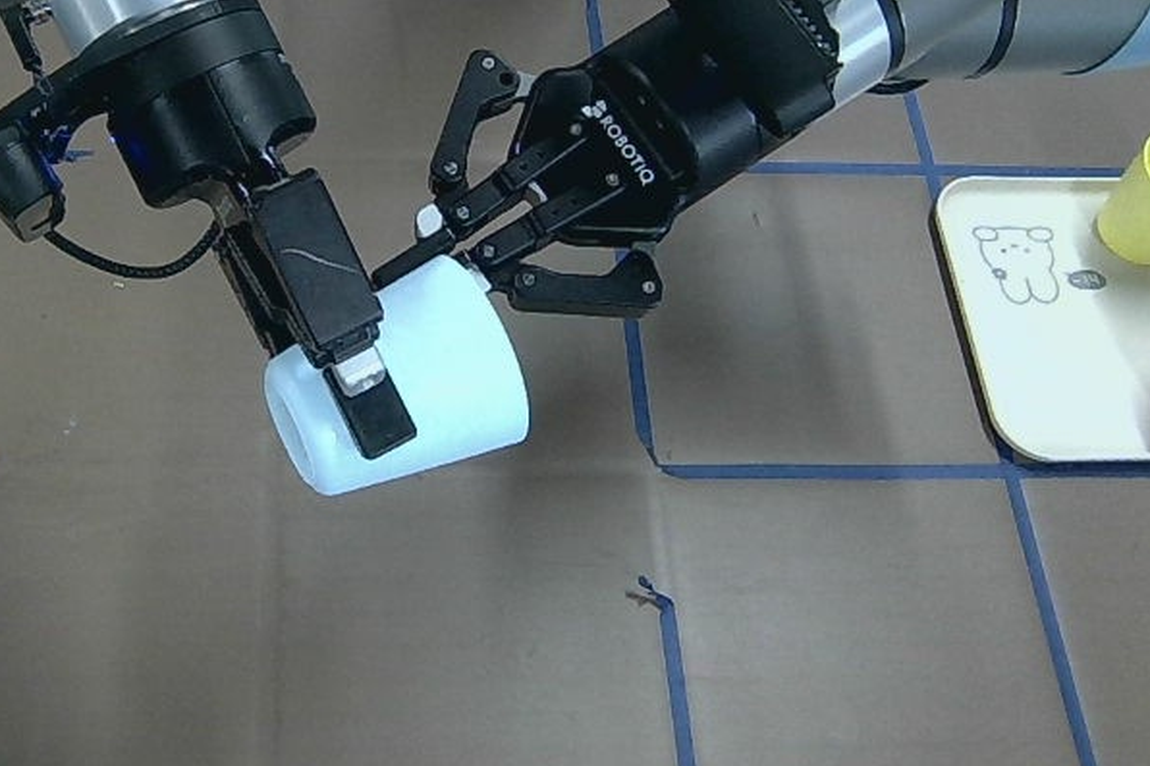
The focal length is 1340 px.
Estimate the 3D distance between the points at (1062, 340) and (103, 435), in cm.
65.2
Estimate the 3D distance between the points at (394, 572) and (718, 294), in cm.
30.5
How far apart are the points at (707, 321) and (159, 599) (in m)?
0.408
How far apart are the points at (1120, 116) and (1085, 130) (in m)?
0.034
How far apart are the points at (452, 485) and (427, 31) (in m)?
0.371
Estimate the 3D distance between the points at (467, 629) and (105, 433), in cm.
26.1
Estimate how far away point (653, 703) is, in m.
0.795
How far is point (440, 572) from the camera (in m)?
0.825
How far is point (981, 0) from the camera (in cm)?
56.1
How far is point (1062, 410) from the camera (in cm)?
89.9
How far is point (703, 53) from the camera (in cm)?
53.2
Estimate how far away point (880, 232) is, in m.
0.968
